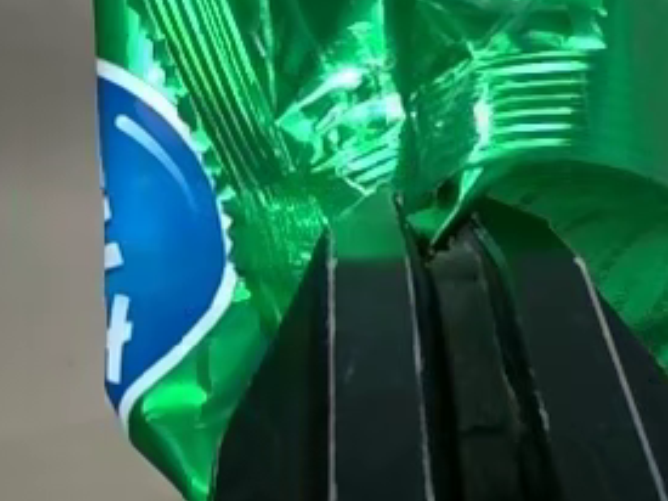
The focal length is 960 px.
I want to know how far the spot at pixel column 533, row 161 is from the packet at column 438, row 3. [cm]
about 2.3 cm
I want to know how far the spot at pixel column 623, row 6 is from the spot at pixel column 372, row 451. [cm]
about 6.3 cm
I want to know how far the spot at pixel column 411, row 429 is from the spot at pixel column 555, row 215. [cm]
about 4.6 cm
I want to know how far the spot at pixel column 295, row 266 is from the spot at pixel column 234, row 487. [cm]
about 4.5 cm
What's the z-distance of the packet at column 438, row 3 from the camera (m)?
about 0.104 m
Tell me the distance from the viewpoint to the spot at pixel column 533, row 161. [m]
about 0.092 m
